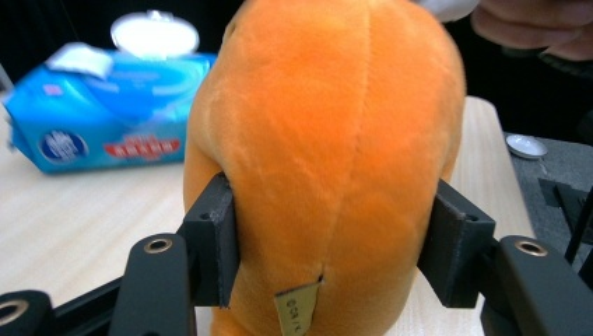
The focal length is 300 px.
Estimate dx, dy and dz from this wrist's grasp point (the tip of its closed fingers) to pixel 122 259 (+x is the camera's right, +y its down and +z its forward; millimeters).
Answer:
(-127, 54, 89)

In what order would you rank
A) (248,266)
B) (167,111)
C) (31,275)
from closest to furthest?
(248,266) → (31,275) → (167,111)

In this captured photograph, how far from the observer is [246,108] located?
0.076m

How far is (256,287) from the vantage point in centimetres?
8.3

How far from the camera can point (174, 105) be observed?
0.255 metres

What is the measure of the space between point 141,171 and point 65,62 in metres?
0.113

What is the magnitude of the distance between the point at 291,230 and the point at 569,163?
6.173ft

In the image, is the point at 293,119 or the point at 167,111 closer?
the point at 293,119

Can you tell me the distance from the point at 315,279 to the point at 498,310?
4.1 cm

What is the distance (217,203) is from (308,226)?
23mm

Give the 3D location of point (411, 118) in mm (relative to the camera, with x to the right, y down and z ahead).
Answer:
(28, -12, 73)

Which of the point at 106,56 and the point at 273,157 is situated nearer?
the point at 273,157

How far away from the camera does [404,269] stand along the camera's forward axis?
8.2cm

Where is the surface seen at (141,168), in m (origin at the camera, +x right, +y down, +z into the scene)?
(-0.141, 0.000, 0.276)

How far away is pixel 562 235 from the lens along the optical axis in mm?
1096

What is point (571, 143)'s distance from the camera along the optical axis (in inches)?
61.26

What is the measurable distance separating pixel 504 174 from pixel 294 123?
0.946 feet

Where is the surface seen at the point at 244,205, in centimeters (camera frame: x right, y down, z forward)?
(-1.4, 1.0, 7.9)

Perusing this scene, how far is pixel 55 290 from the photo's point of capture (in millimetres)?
185

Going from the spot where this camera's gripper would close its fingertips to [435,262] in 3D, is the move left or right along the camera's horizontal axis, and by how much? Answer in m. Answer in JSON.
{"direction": "right", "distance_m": 0.028}

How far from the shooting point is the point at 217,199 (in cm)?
7.6

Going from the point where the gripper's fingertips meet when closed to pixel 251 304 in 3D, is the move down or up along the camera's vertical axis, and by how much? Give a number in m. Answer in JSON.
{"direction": "down", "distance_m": 0.031}

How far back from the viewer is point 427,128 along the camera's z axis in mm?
75

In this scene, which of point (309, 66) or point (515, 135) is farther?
point (515, 135)

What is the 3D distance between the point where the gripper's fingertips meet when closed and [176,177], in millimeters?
193

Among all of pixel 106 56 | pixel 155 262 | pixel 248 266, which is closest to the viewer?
pixel 155 262
